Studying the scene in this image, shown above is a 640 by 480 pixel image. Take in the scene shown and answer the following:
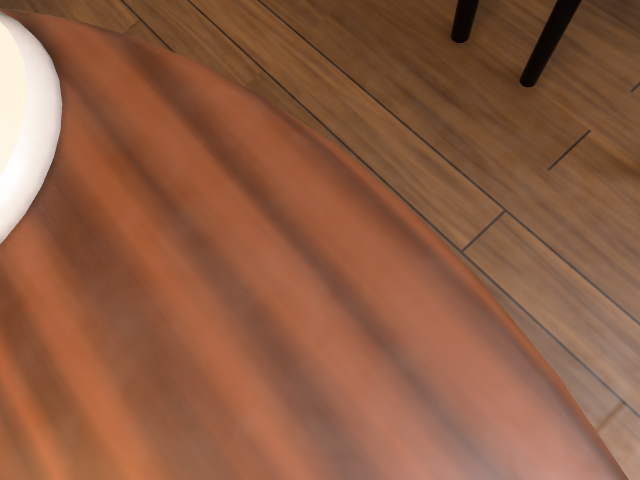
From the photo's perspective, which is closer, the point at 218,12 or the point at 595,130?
the point at 595,130

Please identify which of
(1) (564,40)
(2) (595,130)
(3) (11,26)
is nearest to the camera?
(3) (11,26)

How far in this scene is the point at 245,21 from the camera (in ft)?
4.267

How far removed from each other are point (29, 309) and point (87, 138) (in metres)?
0.125

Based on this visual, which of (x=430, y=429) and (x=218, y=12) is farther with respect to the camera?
(x=218, y=12)

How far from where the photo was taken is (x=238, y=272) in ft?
0.879

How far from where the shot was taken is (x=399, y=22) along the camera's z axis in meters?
1.224

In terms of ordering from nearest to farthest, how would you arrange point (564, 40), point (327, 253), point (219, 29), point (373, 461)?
1. point (373, 461)
2. point (327, 253)
3. point (564, 40)
4. point (219, 29)

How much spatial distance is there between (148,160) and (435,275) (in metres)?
0.208

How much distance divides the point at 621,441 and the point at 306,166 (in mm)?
967

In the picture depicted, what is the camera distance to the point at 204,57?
128.3 cm

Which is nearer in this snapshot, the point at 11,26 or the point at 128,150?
the point at 128,150

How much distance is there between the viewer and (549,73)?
111.7cm

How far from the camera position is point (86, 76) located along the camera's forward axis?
329 millimetres

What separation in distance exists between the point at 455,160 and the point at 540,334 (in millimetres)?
455

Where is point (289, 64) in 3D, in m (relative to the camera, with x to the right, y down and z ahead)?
(-0.088, -0.505, 1.235)

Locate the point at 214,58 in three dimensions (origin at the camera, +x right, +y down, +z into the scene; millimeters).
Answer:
(-314, -540, 1277)

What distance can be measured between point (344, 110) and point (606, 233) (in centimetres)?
70.5

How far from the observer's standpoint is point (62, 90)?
32.8cm

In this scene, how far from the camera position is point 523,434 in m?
0.222

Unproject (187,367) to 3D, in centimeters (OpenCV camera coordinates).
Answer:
(-7.9, 7.6, 25.6)

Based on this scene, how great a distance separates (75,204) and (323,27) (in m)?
1.143

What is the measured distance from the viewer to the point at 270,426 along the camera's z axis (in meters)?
0.240
